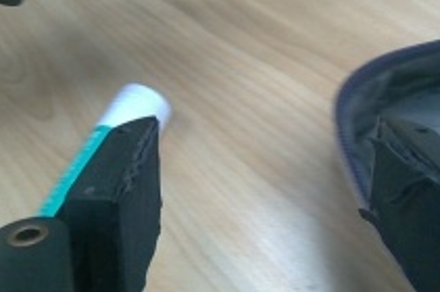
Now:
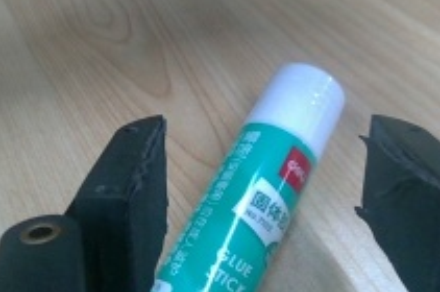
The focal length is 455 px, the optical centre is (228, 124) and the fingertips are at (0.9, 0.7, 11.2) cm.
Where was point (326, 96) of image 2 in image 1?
[154, 105]
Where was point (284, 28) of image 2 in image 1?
[142, 62]
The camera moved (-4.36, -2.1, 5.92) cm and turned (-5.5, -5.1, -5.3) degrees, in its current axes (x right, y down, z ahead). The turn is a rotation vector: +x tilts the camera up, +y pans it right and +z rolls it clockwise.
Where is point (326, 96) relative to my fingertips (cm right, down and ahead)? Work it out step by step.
In image 1: (154, 105)
Lens distortion: small
With the camera's turn undone = (154, 105) rotated by (5.5, 5.1, 5.3) degrees = (199, 56)
Disparity in x = 199 - 326 = -127 px
Pixels from centre = 199 - 228 = -29 px
Depth = (focal length * move right - pixels from centre * move ahead) / disparity = (455 * (-4.36) - (-29) * 5.92) / (-127) = (-1983.8 - (-171.68)) / (-127) = -1812.12 / (-127) = 14.3 cm
Right of the camera = (x - centre x) * depth / focal length = (326 - 228) * 14.3 / 455 = 3.1 cm
Down from the camera = (y - centre y) * depth / focal length = (96 - 124) * 14.3 / 455 = -0.9 cm
From the fingertips = (right, down, depth) - fingertips = (3.1, -0.9, 14.3) - (0.9, 0.7, 11.2) = (2.2, -1.6, 3.1) cm
Would closing now pinch that exact spot? no
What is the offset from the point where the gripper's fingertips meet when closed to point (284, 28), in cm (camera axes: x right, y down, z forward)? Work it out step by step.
In image 1: (142, 62)
Lens distortion: small
With the camera's turn undone = (142, 62) rotated by (5.5, 5.1, 5.3) degrees = (190, 12)
Disparity in x = 190 - 284 = -94 px
Pixels from centre = 190 - 228 = -38 px
Depth = (focal length * move right - pixels from centre * move ahead) / disparity = (455 * (-4.36) - (-38) * 5.92) / (-94) = (-1983.8 - (-224.96)) / (-94) = -1758.84 / (-94) = 18.7 cm
Right of the camera = (x - centre x) * depth / focal length = (284 - 228) * 18.7 / 455 = 2.3 cm
Down from the camera = (y - centre y) * depth / focal length = (28 - 124) * 18.7 / 455 = -3.9 cm
From the fingertips = (right, down, depth) - fingertips = (2.3, -3.9, 18.7) - (0.9, 0.7, 11.2) = (1.4, -4.6, 7.5) cm
Would closing now pinch that exact spot? no
